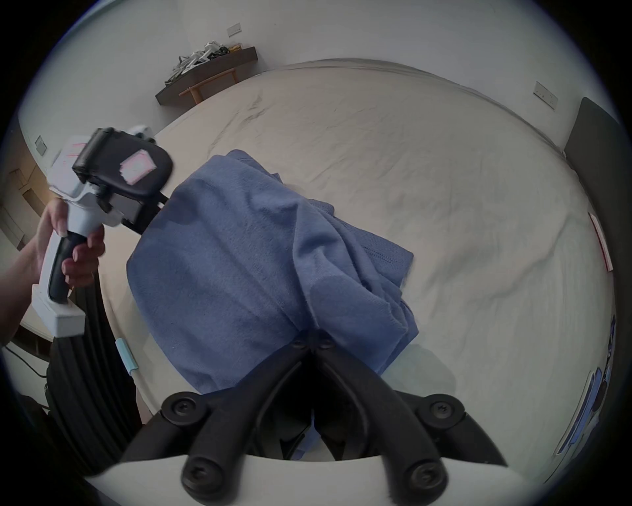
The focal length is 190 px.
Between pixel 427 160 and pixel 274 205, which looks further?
pixel 427 160

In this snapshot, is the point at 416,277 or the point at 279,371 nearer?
the point at 279,371

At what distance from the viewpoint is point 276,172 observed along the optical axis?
21.0cm

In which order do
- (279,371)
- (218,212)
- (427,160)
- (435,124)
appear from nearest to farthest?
(279,371)
(218,212)
(427,160)
(435,124)

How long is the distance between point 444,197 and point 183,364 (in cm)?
29.6

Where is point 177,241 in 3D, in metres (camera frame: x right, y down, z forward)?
(-0.128, -0.011, 0.142)

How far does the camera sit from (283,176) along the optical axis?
0.20 meters

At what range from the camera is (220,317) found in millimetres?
123

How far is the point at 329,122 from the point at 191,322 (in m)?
0.34

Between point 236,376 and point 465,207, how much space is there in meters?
0.26

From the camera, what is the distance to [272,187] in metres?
0.15

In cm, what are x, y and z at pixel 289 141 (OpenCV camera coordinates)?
(-3.9, -16.7, 24.5)

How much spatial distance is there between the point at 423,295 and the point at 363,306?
0.06 meters

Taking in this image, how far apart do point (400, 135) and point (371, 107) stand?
129 mm

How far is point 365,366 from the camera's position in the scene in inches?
2.70

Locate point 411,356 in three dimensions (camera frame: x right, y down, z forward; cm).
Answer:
(6.9, 7.5, 11.0)

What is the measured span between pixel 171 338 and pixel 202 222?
0.11m

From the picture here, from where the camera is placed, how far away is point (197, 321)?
12.3 centimetres

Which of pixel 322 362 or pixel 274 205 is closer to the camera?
pixel 322 362

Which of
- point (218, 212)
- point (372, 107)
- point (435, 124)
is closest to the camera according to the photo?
point (218, 212)

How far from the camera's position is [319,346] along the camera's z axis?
3.35 inches

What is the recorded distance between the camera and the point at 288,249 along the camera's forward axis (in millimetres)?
134

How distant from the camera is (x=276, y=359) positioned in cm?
7.5
